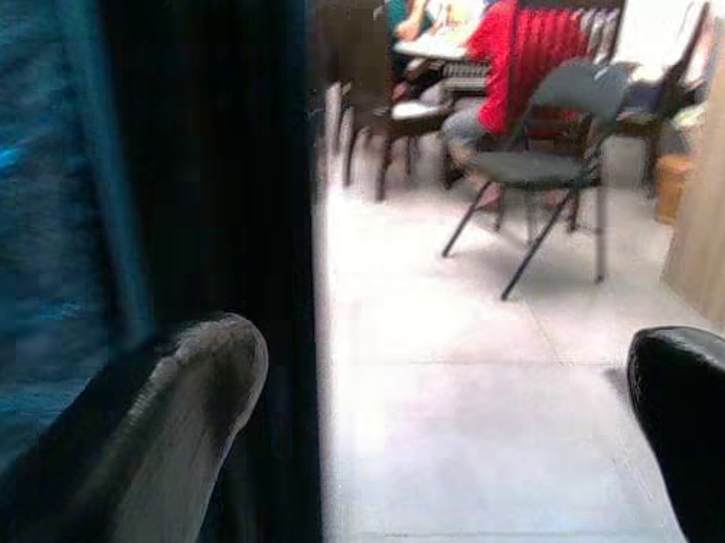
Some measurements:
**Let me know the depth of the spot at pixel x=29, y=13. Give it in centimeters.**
16.9 centimeters, roughly.

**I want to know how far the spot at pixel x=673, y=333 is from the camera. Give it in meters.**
The camera is 0.091 meters from the spot at pixel x=673, y=333.

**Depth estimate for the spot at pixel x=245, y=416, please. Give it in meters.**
Looks like 0.102 meters.

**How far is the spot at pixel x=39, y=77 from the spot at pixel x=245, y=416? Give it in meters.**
Straight line: 0.134 meters.

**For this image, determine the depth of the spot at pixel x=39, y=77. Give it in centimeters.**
17.5 centimeters.

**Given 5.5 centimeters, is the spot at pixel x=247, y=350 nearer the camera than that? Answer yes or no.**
No

